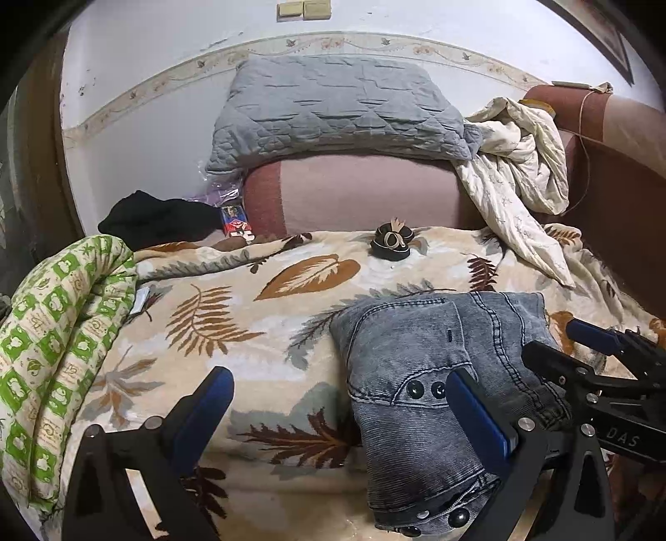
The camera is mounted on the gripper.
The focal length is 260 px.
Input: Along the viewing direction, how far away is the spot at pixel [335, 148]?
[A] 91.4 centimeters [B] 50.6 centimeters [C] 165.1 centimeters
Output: B
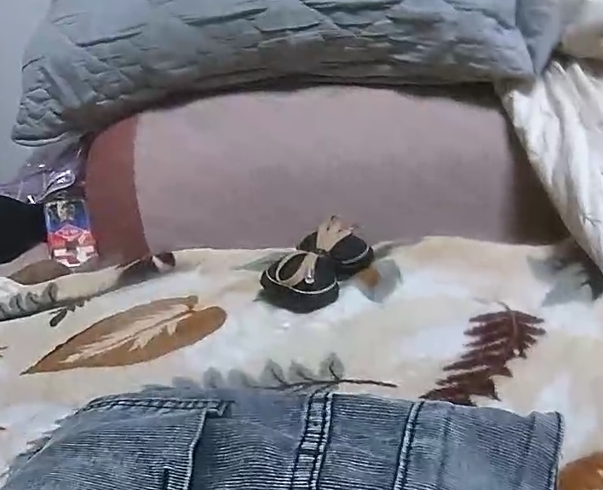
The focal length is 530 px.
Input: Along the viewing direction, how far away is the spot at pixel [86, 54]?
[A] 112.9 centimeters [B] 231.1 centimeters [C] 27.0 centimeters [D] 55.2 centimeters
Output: D
